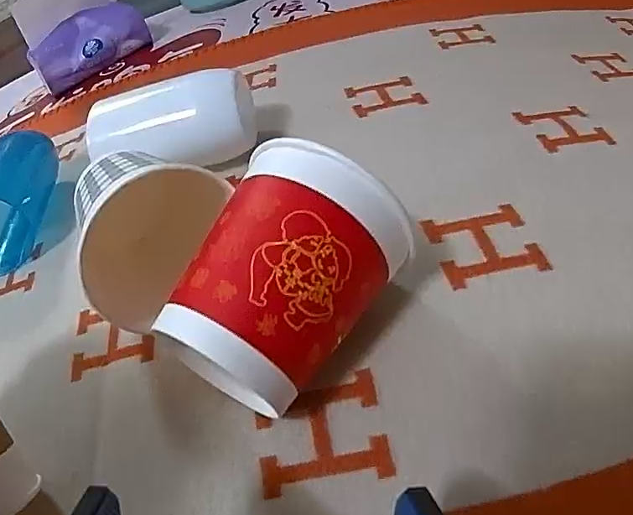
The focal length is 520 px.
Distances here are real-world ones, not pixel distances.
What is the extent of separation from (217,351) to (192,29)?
1.688 ft

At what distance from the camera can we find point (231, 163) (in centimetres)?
29.9

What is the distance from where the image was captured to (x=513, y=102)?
0.292 metres

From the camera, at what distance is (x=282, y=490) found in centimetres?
15.6

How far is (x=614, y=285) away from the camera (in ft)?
0.609

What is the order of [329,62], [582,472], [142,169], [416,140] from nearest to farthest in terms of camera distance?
[582,472], [142,169], [416,140], [329,62]

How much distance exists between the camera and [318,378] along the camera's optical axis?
0.606 feet

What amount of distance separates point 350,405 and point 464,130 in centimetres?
17.8

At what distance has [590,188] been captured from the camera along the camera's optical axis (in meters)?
0.227

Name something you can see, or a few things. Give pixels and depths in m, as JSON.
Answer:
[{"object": "red cup", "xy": [289, 278], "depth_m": 0.152}]

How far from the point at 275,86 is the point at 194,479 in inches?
11.39

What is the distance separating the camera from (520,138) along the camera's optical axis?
26.3 centimetres

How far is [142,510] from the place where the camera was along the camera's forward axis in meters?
0.159

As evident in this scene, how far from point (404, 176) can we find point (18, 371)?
0.720 feet

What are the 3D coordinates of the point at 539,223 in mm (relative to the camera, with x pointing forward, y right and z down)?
(217, 101, -19)

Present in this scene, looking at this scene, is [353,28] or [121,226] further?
[353,28]

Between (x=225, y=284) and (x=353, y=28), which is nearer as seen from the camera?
(x=225, y=284)

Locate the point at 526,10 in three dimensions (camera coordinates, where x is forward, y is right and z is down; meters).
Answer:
(0.401, 0.192, -0.231)
